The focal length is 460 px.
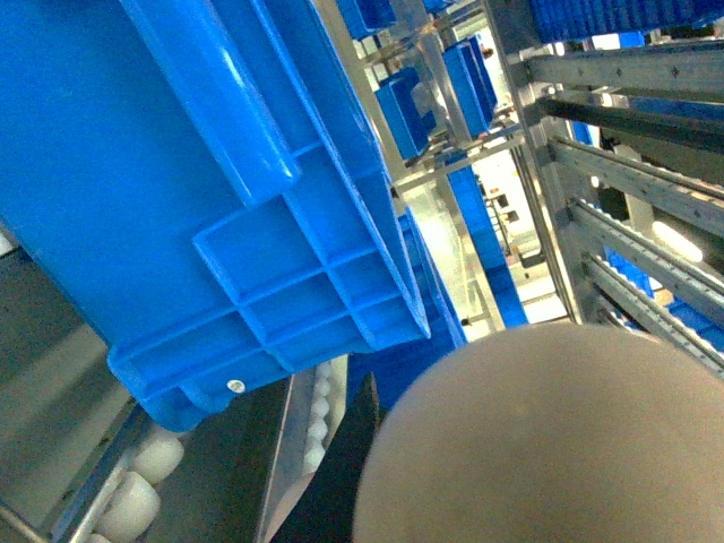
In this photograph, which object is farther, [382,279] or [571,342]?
[382,279]

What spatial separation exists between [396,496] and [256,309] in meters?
0.16

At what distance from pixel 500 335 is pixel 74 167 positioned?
19.8 cm

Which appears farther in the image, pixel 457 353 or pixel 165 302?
pixel 165 302

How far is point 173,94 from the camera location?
0.546ft

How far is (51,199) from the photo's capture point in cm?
20.4

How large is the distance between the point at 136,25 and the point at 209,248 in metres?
0.09

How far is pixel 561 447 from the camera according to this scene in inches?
2.54

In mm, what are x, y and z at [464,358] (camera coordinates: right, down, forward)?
(17, 14, 83)

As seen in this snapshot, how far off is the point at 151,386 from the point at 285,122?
0.16m

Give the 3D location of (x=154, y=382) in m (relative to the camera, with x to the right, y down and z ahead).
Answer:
(-0.119, 0.057, 0.249)

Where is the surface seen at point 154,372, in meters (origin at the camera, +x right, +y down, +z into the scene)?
(-0.117, 0.050, 0.245)

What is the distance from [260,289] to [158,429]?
122mm

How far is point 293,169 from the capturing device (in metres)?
0.17

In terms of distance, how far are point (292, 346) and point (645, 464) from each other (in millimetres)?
185

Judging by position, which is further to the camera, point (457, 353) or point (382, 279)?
point (382, 279)

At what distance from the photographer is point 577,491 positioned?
0.06 meters

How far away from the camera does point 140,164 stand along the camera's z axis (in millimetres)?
194

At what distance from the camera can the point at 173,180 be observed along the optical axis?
0.20m

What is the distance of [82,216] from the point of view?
0.20 m

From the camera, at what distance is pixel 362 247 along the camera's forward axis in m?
0.22
